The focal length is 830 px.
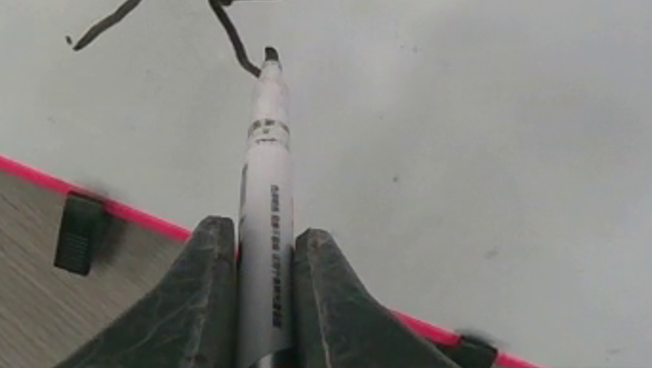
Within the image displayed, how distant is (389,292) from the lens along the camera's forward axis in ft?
0.944

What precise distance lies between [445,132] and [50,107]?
13.1 cm

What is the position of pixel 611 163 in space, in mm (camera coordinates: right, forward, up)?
(81, 238, 6)

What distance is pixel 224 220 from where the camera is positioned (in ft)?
0.496

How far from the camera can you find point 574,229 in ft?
0.832

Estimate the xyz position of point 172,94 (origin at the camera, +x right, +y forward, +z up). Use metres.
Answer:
(-0.049, 0.259, 0.029)

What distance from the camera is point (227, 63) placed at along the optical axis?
247 millimetres

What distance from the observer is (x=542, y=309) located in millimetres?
275

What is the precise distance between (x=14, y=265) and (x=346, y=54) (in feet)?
0.544

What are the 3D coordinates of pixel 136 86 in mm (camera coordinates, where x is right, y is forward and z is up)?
(-61, 260, 31)

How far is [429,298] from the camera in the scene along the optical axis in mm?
285

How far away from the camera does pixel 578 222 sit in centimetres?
25.2

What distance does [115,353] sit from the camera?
0.089 metres

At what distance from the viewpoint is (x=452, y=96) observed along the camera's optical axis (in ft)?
0.777

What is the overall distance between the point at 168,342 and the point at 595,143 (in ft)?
0.569
